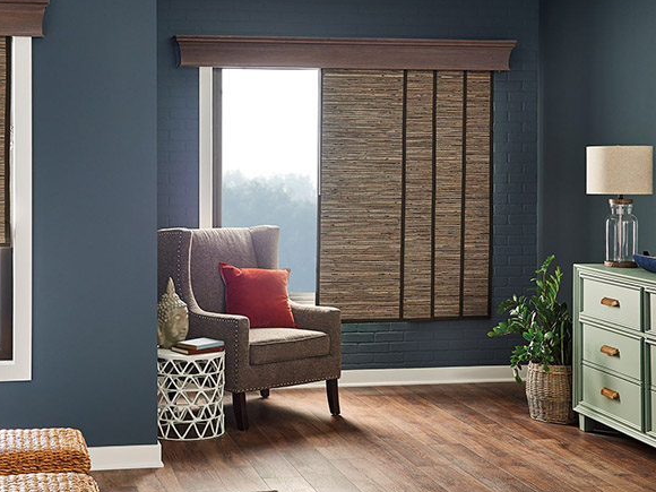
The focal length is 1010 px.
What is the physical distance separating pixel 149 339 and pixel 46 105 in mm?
1183

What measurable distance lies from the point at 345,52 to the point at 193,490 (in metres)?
3.12

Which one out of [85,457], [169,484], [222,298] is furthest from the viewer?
[222,298]

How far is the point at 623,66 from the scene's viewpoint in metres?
5.82

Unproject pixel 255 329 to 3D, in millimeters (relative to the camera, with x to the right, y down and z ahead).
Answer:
(-414, 474, 5707)

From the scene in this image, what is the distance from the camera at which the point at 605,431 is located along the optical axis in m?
5.47

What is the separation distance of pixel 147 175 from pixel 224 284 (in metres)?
1.39

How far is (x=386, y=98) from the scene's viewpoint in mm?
6443

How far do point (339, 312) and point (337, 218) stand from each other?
885mm

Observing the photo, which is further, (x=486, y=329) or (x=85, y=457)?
(x=486, y=329)

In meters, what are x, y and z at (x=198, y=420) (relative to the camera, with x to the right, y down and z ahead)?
(-0.66, 0.89, 5.15)

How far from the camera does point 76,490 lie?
281 cm

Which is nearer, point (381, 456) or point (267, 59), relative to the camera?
point (381, 456)

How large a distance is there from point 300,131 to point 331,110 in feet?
0.87

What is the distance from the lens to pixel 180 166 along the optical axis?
6.17 metres

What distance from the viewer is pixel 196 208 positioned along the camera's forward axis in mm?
6228

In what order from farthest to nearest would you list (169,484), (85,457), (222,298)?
(222,298)
(169,484)
(85,457)

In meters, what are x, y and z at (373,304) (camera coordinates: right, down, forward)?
(0.29, 0.38, 6.54)

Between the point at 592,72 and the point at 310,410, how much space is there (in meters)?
2.63

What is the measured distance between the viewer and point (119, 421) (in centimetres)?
467

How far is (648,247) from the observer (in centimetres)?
564

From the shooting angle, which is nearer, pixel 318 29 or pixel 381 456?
pixel 381 456

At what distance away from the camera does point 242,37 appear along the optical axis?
6.17 meters
